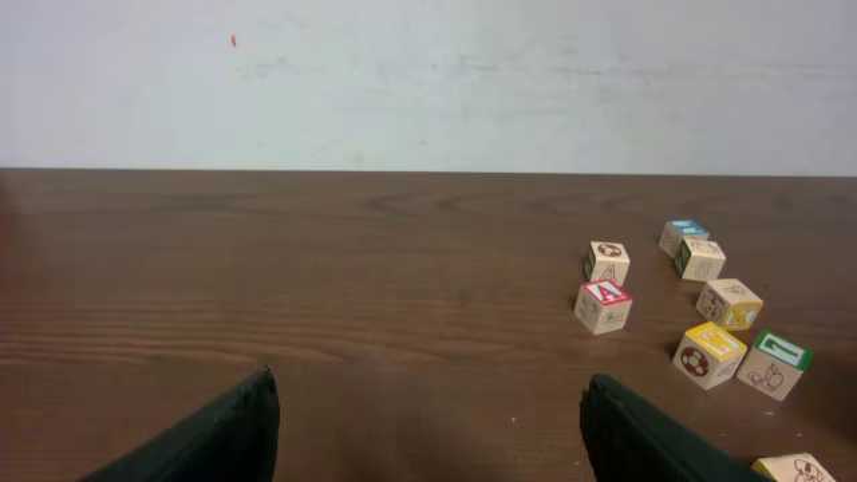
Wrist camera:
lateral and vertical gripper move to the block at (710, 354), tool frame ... 19.0 cm right and 12.5 cm down
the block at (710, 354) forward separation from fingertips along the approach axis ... 15.9 cm
